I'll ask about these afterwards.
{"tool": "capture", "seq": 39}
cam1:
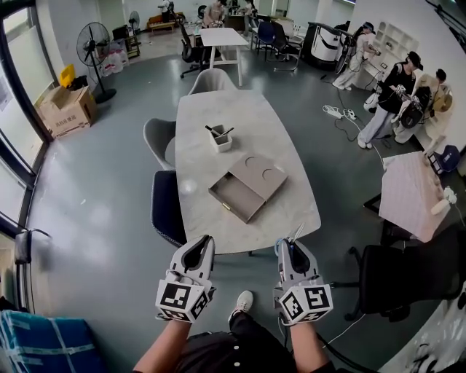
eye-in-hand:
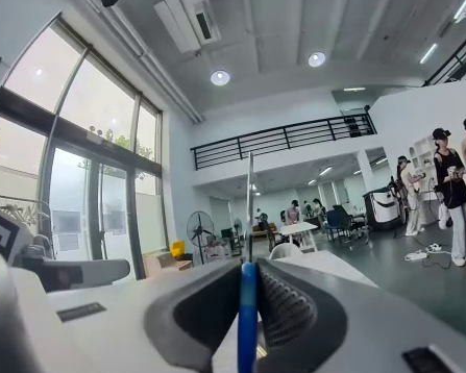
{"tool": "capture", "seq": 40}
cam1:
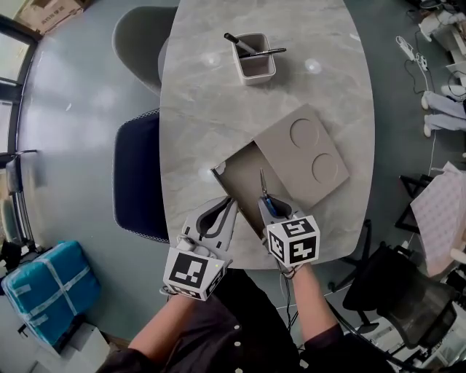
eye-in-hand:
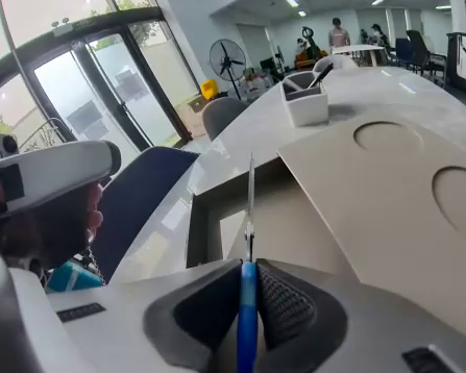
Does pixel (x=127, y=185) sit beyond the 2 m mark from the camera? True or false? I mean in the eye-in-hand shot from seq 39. true
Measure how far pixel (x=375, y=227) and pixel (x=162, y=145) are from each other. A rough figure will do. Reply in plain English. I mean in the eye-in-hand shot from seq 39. Taking depth into account, pixel (x=375, y=227) and pixel (x=162, y=145) are 5.7 m apart.
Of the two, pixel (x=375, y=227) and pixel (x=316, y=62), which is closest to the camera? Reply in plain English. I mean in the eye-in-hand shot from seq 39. Between pixel (x=375, y=227) and pixel (x=316, y=62), the one closer to the camera is pixel (x=375, y=227).
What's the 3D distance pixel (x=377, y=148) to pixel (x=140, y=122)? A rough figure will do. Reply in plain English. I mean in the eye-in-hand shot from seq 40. The direct distance between pixel (x=377, y=148) and pixel (x=140, y=122) works out to 2.8 m.
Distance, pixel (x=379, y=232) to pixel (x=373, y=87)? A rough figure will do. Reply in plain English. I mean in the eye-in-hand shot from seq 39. The 3D distance between pixel (x=379, y=232) and pixel (x=373, y=87) comes to 4.9 m.
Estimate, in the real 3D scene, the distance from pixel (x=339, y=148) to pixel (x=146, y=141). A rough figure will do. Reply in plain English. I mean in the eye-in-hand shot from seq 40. The Euclidean distance from pixel (x=339, y=148) to pixel (x=146, y=141) measures 2.7 m.
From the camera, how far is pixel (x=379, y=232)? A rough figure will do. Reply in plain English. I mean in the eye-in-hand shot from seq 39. Looking through the camera, pixel (x=379, y=232) is about 2.7 m away.
